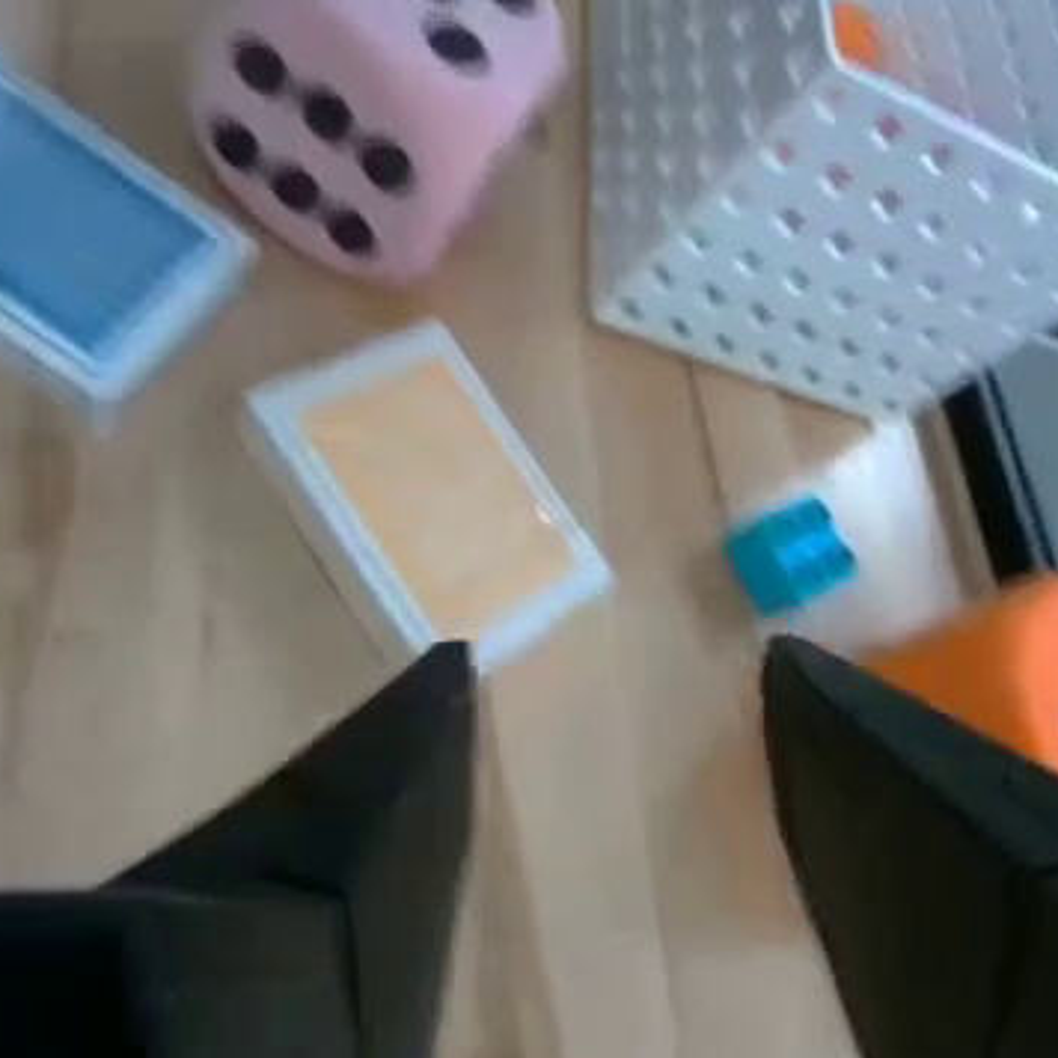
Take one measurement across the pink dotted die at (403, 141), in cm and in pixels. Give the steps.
True size ≈ 8.9 cm
Edge pixels: (200, 141), (515, 141)
Apparent size = 515 - 200 = 315 px
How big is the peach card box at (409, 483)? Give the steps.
True size ≈ 9.2 cm
Edge pixels: (327, 363), (523, 650)
Apparent size = √((523 - 327)² + (650 - 363)²) = 348 px
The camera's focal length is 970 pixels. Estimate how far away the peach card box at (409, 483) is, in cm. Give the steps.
Distance = focal length · true size / apparent size = 970 · 9.2 / 348 = 25.6 cm
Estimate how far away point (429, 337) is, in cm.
27.8
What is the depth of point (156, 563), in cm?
23.7
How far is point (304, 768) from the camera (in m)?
0.07
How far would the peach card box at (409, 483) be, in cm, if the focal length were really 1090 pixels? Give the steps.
Distance = focal length · true size / apparent size = 1090 · 9.2 / 348 = 28.8 cm
